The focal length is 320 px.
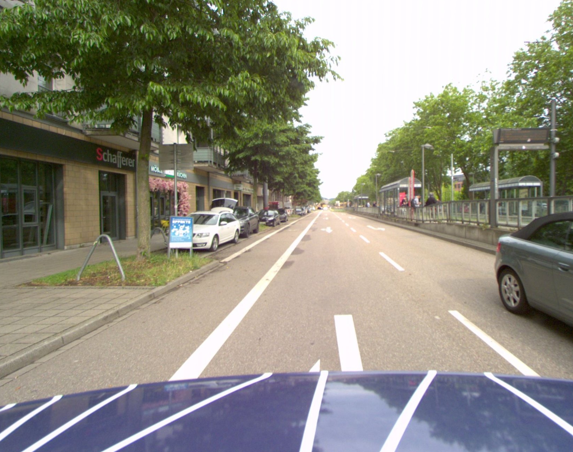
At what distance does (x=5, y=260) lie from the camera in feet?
34.3

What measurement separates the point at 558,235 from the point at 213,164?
20936 mm

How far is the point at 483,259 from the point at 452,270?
179cm

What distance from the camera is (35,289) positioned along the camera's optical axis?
7.18m

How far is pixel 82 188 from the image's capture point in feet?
41.8

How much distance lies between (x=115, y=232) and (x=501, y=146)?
16.0 metres

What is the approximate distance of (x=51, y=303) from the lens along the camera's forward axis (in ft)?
20.3

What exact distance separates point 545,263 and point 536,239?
52 centimetres

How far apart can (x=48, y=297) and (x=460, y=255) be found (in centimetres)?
1024

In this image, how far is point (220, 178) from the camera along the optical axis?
91.6 ft

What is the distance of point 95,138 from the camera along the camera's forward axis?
499 inches

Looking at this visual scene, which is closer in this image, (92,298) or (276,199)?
(92,298)

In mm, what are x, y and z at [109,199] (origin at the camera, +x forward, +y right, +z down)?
(16240, -8208, -1274)

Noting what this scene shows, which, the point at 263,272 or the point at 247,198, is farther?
the point at 247,198

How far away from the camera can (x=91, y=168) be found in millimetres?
13213

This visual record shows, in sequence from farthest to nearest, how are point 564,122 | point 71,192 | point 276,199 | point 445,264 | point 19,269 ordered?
point 276,199
point 564,122
point 71,192
point 19,269
point 445,264

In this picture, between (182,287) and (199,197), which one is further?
(199,197)

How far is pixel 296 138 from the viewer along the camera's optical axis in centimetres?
2282

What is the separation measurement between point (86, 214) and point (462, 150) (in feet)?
127

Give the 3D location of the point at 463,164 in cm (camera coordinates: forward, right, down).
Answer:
(4302, 2574, -892)

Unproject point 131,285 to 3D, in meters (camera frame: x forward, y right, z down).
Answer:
(7.15, -3.15, 1.22)

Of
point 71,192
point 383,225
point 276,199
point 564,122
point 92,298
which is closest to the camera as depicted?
point 92,298

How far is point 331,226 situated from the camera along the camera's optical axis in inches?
1031
